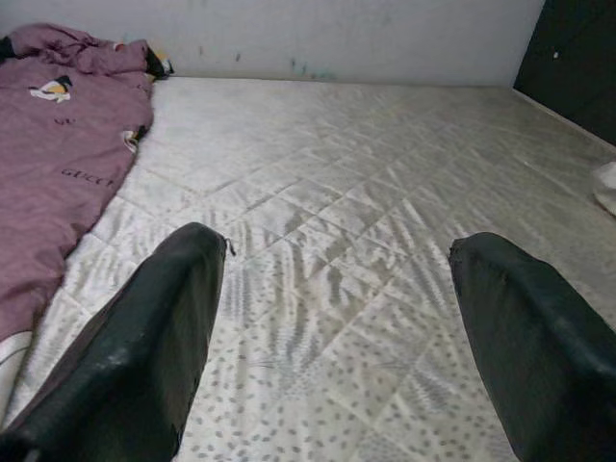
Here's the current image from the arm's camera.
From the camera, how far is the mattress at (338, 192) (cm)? Approx. 79.2 cm
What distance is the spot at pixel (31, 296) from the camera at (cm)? Approx. 49.5 cm
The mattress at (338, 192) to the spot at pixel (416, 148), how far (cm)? Approx. 32.0 cm
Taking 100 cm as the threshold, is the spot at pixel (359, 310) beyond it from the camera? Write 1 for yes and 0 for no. 0
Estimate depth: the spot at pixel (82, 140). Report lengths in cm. Approx. 83.7 cm
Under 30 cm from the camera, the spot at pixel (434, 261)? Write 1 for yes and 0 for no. 0
